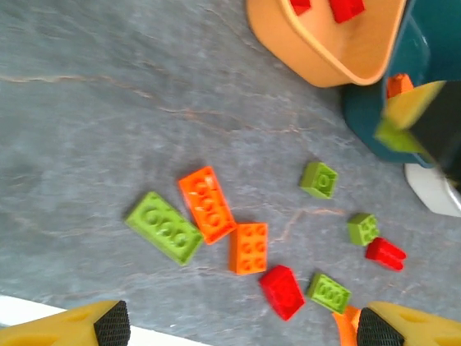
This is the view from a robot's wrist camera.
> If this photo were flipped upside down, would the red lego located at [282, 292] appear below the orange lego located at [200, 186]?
No.
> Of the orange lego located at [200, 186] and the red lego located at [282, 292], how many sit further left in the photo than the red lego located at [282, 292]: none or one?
One.
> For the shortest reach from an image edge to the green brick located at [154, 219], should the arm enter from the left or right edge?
Left.
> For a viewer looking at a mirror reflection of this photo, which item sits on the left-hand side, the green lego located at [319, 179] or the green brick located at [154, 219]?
The green lego.
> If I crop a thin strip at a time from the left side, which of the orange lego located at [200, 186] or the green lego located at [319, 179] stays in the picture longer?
The green lego.
